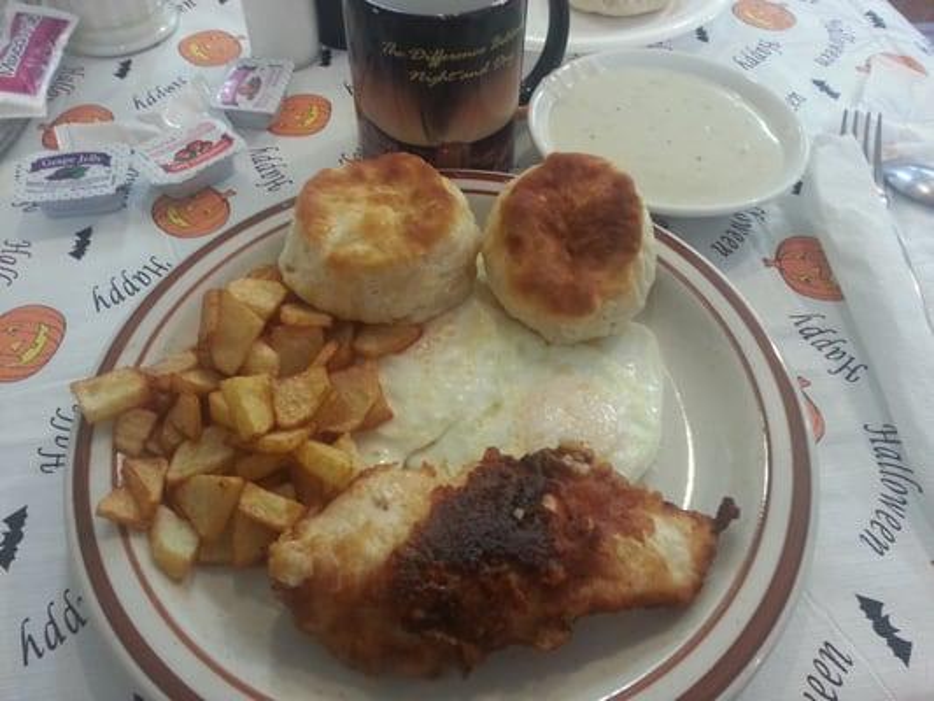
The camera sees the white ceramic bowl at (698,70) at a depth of 58.4 cm.
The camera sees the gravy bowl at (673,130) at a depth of 55.3 cm.
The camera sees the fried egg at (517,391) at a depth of 44.6 cm.
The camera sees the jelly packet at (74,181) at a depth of 53.0 cm.
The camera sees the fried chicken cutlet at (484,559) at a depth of 37.1 cm.
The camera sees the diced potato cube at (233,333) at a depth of 42.9 cm.
